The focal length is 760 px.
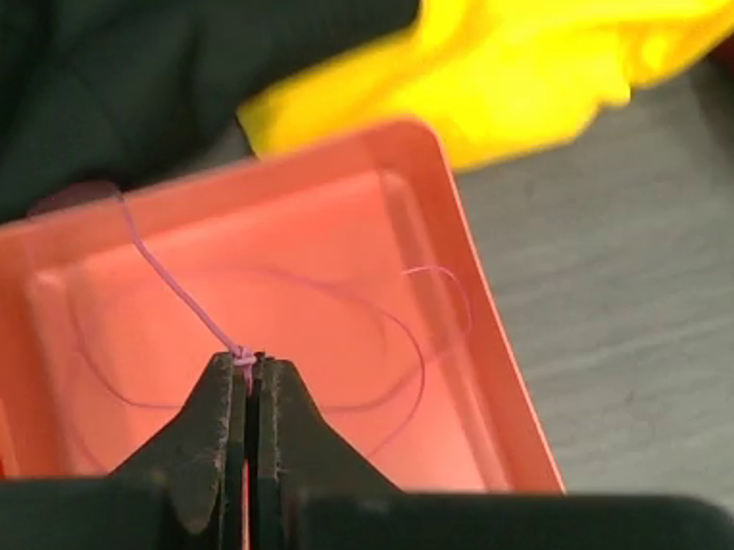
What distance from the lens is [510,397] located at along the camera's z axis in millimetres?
283

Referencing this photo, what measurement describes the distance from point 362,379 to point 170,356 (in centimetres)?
8.2

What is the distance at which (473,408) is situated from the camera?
1.048ft

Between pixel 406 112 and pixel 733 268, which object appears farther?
pixel 733 268

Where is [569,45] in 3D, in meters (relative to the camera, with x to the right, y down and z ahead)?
(0.079, -0.090, 0.309)

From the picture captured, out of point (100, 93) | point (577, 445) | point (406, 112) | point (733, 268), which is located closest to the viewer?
point (100, 93)

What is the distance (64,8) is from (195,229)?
0.103 metres

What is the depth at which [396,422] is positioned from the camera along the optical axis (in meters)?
0.317

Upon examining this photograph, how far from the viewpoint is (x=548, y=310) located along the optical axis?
336 millimetres

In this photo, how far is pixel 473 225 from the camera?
0.341 meters

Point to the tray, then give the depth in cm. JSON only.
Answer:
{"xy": [500, 349], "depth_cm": 27.5}

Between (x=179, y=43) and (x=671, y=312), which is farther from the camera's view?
(x=671, y=312)

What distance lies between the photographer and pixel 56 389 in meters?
0.303

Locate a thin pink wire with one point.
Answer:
[164, 281]

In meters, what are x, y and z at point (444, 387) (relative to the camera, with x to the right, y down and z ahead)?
(0.032, 0.047, 0.322)

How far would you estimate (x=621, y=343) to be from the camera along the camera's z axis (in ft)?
1.102

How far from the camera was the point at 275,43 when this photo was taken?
29.7cm

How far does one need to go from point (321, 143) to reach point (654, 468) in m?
0.193

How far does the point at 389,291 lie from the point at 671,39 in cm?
15.5
